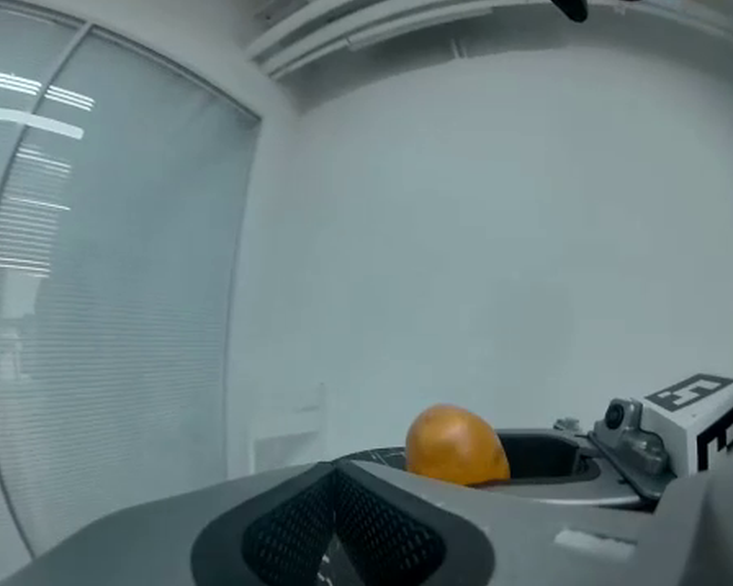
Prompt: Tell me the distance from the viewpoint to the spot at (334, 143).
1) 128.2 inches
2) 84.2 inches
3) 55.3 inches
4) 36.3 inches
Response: 3) 55.3 inches

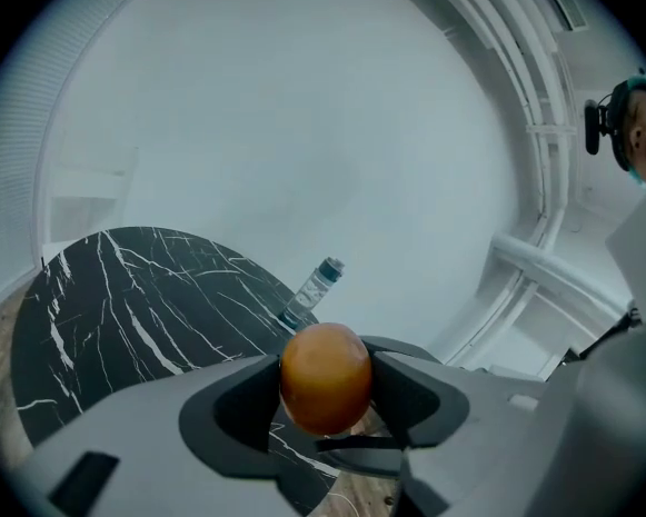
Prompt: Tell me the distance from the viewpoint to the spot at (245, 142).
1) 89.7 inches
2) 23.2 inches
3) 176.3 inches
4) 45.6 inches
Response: 2) 23.2 inches

